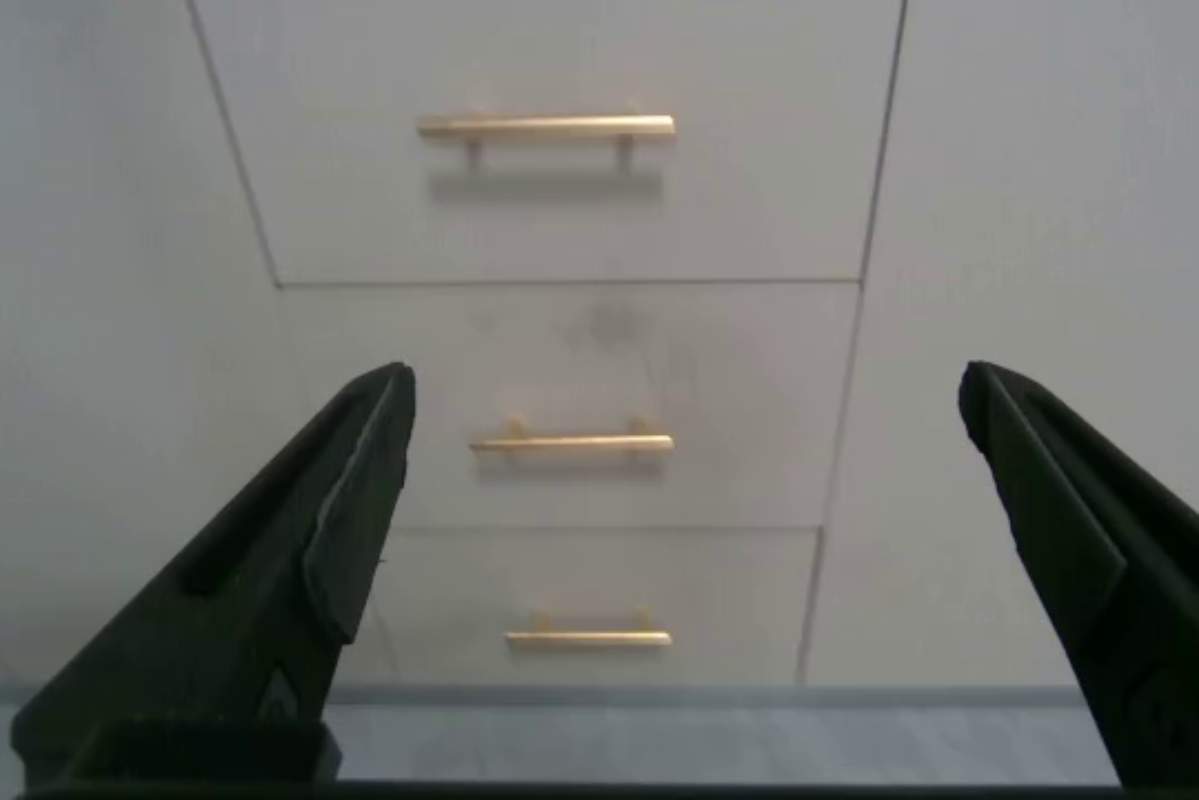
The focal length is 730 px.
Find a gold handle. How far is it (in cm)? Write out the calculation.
Position in the image: (620, 125)
Endpoints: (418, 128), (673, 128)
Size in pixels = 673 - 418 = 255 px
Physical size ≈ 14.4 cm
Depth = focal length · physical size / size in pixels = 730 · 14.4 / 255 = 41.2 cm
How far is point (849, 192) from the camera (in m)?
0.435
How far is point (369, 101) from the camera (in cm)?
40.7
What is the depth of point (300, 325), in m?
0.492
